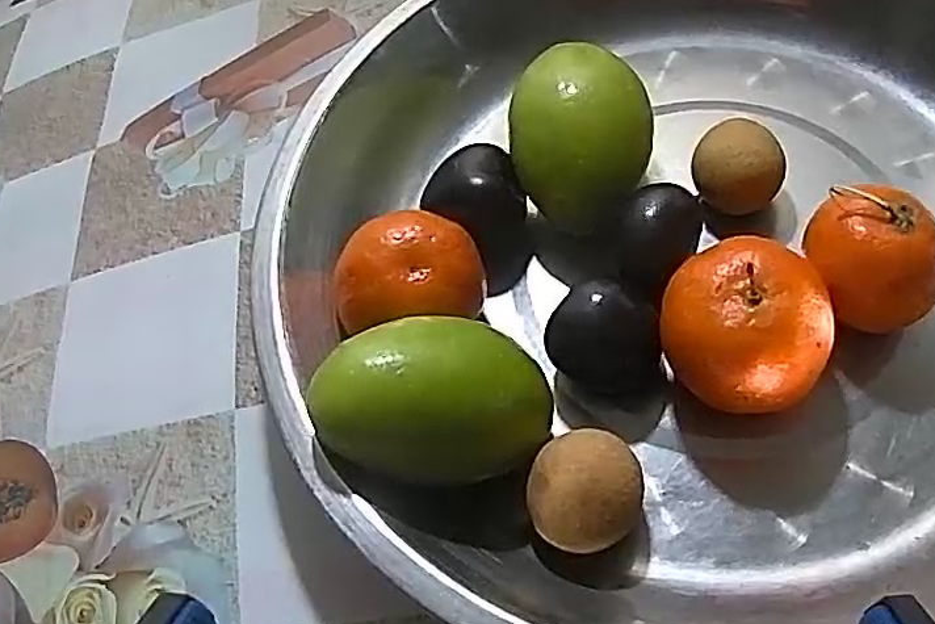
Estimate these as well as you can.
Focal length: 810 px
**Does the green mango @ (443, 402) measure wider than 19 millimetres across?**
Yep.

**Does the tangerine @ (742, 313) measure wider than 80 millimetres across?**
Nope.

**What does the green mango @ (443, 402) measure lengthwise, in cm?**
5.2 centimetres.

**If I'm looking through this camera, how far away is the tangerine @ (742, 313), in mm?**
166 millimetres.

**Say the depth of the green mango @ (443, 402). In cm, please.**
16.0 centimetres.

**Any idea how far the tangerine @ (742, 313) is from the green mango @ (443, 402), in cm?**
6.5 centimetres.

